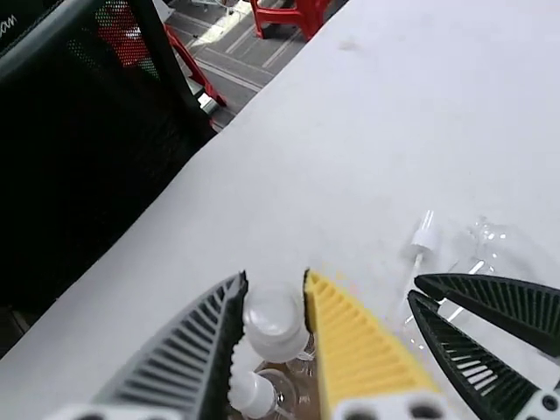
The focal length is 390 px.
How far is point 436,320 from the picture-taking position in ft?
0.607

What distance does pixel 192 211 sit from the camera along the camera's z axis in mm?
484

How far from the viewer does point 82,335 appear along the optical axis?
0.426 m

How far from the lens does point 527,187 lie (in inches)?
15.95

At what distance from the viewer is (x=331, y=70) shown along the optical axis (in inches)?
22.36

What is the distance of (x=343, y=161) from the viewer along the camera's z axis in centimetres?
47.5

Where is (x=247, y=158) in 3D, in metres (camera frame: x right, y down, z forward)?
(-0.043, -0.068, 0.512)

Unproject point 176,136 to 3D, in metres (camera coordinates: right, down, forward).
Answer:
(-0.168, -0.120, 0.641)

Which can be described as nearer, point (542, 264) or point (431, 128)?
point (542, 264)

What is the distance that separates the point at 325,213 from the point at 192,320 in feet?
1.128

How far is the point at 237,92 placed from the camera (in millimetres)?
1794

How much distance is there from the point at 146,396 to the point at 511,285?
169 mm

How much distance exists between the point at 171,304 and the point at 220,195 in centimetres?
14.3

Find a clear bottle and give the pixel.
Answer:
[483,245]

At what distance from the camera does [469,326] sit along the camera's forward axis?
346 mm

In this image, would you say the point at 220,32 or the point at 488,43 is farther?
the point at 220,32

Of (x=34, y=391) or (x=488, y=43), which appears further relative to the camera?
(x=488, y=43)

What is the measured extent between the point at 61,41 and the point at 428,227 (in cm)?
42.4
